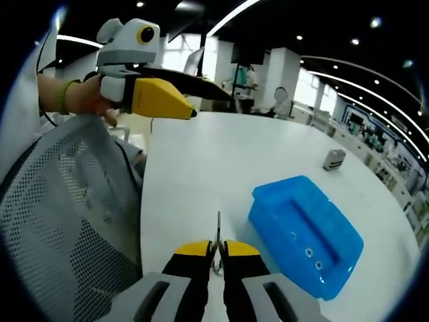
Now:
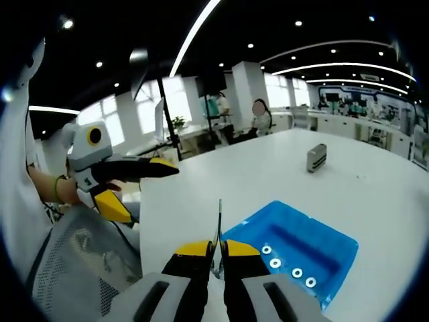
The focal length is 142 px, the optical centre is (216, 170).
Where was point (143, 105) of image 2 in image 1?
[171, 54]
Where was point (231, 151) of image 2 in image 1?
[252, 121]
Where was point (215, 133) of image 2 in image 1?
[234, 101]
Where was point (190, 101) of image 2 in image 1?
[218, 64]
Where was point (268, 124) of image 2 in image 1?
[287, 114]
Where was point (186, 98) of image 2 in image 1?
[216, 60]
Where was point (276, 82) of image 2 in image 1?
[309, 80]
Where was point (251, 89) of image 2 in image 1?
[283, 76]
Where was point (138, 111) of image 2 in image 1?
[163, 58]
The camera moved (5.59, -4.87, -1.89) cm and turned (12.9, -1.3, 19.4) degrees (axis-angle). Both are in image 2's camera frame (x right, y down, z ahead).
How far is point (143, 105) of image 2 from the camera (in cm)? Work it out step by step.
Match in image 1: (171, 54)
Lens distortion: too large to triangulate
Depth ~ 339.7 cm
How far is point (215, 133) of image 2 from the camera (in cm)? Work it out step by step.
Match in image 1: (234, 101)
Lens distortion: too large to triangulate
Depth ~ 231.5 cm
